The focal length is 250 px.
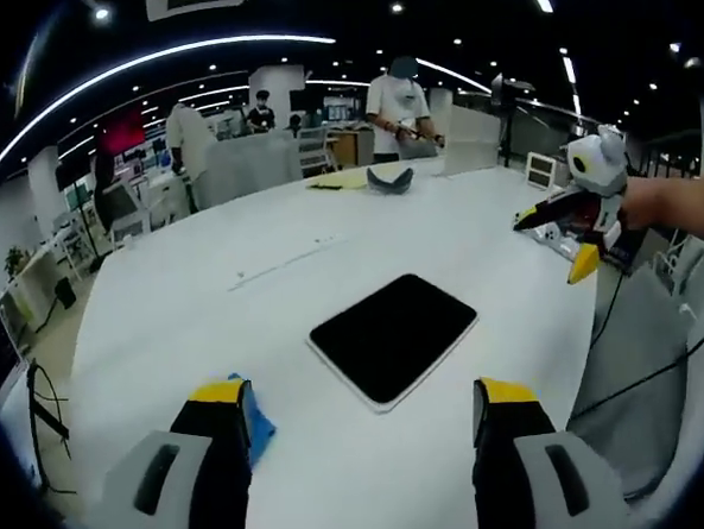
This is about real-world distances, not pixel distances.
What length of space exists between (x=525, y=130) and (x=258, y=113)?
5958 mm

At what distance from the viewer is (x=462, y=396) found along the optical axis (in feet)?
0.85

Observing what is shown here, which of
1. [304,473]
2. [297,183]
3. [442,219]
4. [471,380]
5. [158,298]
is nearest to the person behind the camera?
[304,473]

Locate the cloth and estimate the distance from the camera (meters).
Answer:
(259, 427), 0.223 meters

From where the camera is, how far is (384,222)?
2.206ft

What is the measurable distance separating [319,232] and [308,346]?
1.174 feet

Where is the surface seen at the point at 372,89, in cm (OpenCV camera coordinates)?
(13.0, -119.0, 140.6)

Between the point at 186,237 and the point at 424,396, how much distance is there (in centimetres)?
79.8

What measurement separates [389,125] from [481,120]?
0.58 meters

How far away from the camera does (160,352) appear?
0.32m

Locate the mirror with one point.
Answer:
(394, 337)

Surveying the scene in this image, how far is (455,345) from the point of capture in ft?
1.06

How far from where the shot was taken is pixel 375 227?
652 millimetres

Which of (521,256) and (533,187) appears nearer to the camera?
(521,256)

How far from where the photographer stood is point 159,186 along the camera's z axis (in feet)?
6.18

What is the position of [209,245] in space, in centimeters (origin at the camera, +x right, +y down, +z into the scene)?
(-40.0, -5.6, 62.3)

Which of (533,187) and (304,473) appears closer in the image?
(304,473)

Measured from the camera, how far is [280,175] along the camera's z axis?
1104 millimetres

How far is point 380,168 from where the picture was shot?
126.8 centimetres
